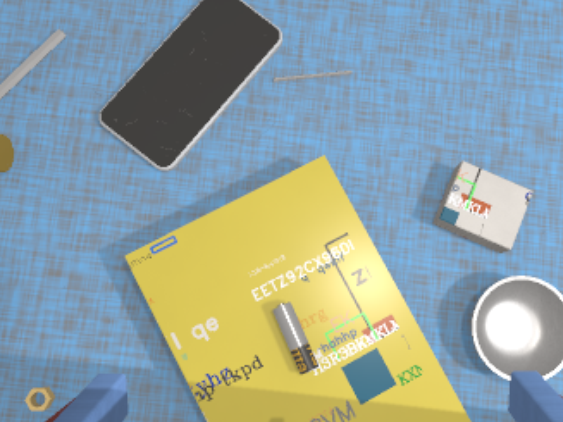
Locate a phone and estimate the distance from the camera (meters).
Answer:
[191,78], 0.461 meters

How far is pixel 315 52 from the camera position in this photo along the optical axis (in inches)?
18.56

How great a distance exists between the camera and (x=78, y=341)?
43.0 cm

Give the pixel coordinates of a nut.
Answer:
(33, 398)

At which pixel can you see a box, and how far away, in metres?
(482, 207), 0.416 metres

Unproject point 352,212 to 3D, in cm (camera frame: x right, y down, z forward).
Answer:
(5.4, 0.2, 40.7)

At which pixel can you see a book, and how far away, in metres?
(253, 381), 0.385 metres

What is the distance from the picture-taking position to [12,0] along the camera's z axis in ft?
1.60

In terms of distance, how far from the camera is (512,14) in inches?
18.64

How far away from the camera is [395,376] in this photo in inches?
15.05

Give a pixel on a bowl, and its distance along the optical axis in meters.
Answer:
[524, 328], 0.416 meters

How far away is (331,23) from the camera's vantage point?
1.563 ft

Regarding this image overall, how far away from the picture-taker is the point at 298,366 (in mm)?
375

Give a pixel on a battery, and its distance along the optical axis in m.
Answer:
(295, 338), 0.376 m

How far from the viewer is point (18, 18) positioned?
484 millimetres
